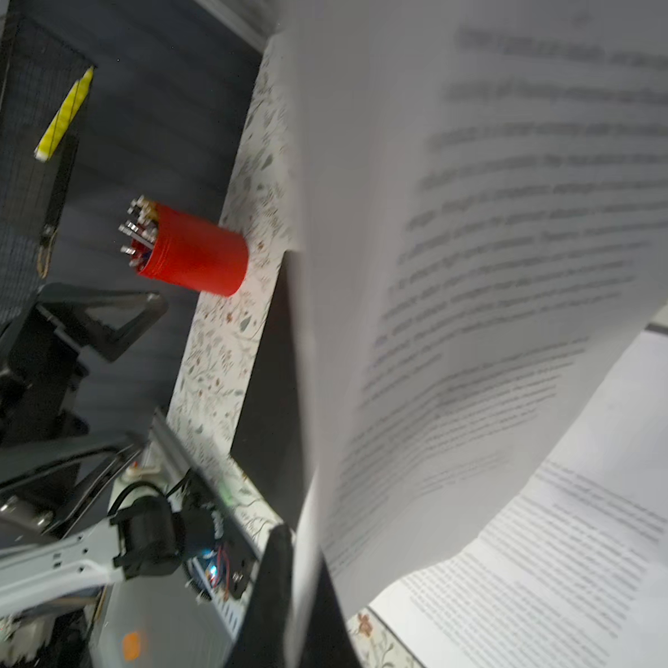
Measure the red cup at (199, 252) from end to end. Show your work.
True size: about 14.7 cm
Endpoints: (156, 241), (247, 265)
Size in the image = sqrt((247 - 156)^2 + (265 - 241)^2) = 94 px
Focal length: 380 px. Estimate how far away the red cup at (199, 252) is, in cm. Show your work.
Distance = focal length * true size / size in the image = 380 * 14.7 / 94 = 59.4 cm
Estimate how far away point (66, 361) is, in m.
0.268
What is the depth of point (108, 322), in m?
0.278
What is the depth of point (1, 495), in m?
0.177
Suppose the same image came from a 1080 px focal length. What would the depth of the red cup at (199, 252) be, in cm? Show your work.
Distance = focal length * true size / size in the image = 1080 * 14.7 / 94 = 168.9 cm
